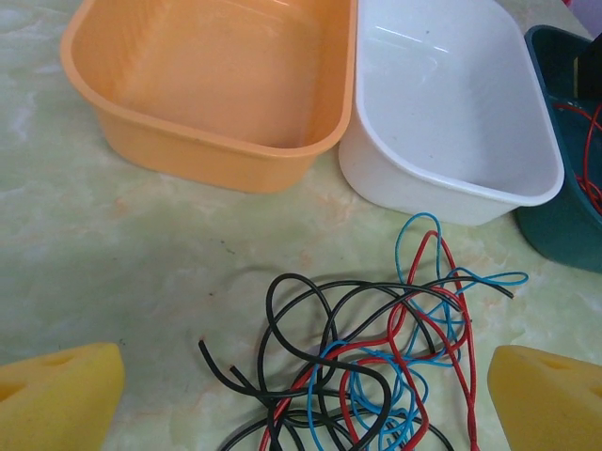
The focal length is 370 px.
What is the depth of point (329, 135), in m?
0.214
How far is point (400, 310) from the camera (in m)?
0.249
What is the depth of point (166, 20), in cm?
30.4
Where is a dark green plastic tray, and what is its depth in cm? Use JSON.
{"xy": [562, 227], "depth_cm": 27.5}
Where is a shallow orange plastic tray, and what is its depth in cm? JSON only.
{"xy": [224, 93], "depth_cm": 28.8}
